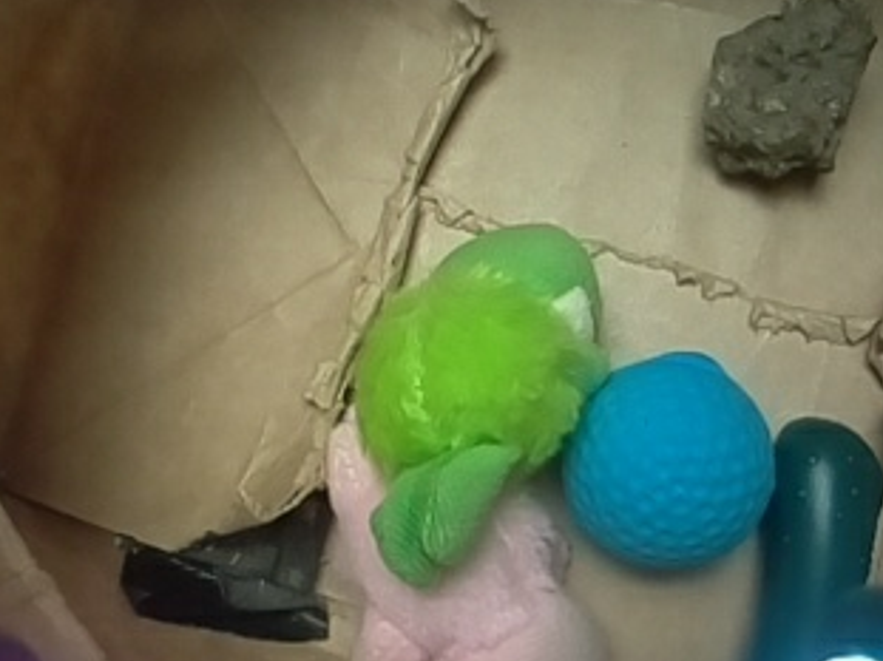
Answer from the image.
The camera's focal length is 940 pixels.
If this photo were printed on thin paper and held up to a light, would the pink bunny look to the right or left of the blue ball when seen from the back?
right
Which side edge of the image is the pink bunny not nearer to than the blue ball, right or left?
right
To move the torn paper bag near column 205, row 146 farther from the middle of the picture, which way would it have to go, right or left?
left
